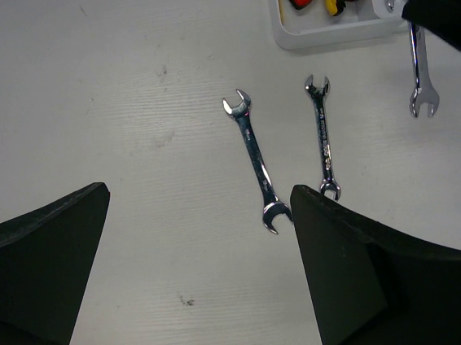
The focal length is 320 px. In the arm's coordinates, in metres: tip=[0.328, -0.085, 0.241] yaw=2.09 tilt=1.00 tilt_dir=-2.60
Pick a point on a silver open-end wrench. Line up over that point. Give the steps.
Silver open-end wrench: pixel (423, 94)
Going straight down, the gripper lands at: (211, 192)
Gap right in the image ≈ 0.199 m
Gap up in the image ≈ 0.090 m
Image right, in the arm's axes = (cos(yaw), sin(yaw)) = (cos(2.09), sin(2.09)) = (-0.496, 0.868)
Image up, in the arm's axes = (-sin(yaw), cos(yaw)) = (-0.868, -0.496)
Move = gap right × image right + gap up × image up = 0.199 × (-0.496, 0.868) + 0.090 × (-0.868, -0.496) = (-0.177, 0.128) m
New position = tip + move = (0.328, -0.085) + (-0.177, 0.128) = (0.151, 0.043) m
Distance to move = √((-0.177)² + 0.128²) = 0.218 m
Already lined up (within 0.02 m)? 0.218 ≥ 0.02, so no
